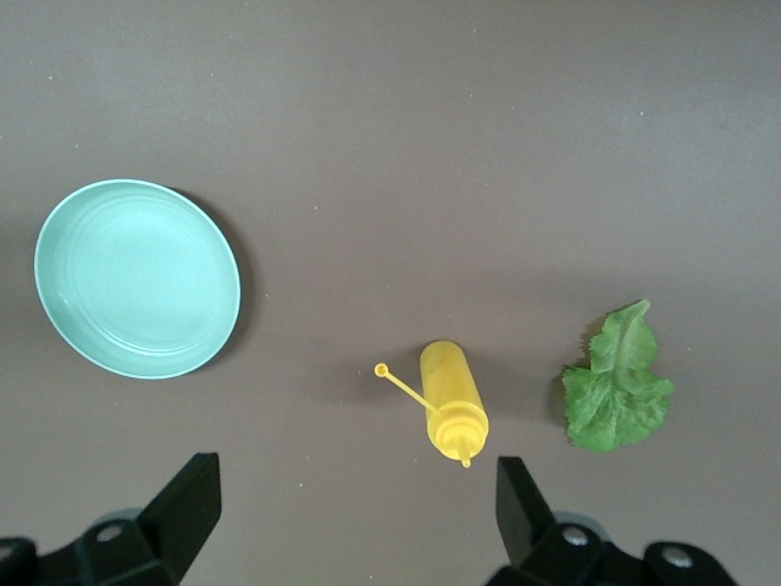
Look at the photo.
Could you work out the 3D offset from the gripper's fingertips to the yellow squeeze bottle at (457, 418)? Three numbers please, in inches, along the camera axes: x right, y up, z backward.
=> (2.3, -1.3, -7.5)
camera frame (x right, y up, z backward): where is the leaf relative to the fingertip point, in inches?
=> (9.8, -2.1, -13.2)
